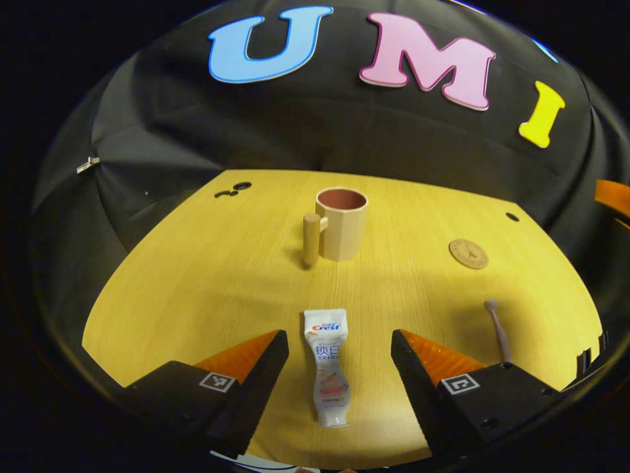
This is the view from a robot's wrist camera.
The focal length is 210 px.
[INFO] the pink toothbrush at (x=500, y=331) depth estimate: 18.2 cm
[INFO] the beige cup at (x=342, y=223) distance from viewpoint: 28.7 cm
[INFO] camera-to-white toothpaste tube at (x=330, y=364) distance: 16.5 cm
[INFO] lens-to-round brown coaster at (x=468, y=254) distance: 32.7 cm
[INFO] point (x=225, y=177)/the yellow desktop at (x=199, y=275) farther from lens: point (x=225, y=177)
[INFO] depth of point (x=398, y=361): 11.0 cm
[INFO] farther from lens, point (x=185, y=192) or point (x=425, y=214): point (x=185, y=192)
